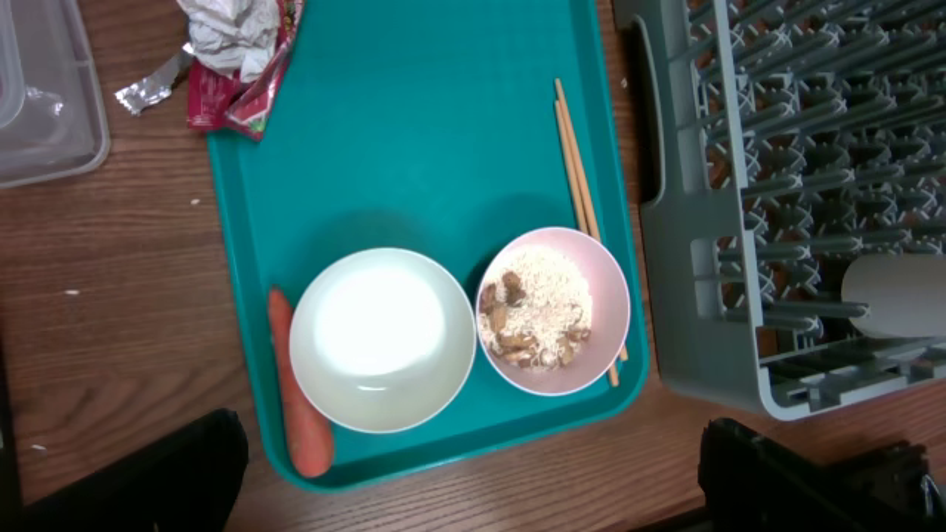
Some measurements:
Relative to the gripper's current aim, how far over and up or down is the carrot?
a) left: 108 millimetres and up: 172 millimetres
b) right: 108 millimetres and down: 172 millimetres
c) left: 108 millimetres and down: 172 millimetres
d) right: 108 millimetres and up: 172 millimetres
c

lateral offset of the pale pink bowl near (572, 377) from the gripper fingers?
a) right: 74 millimetres
b) left: 74 millimetres
a

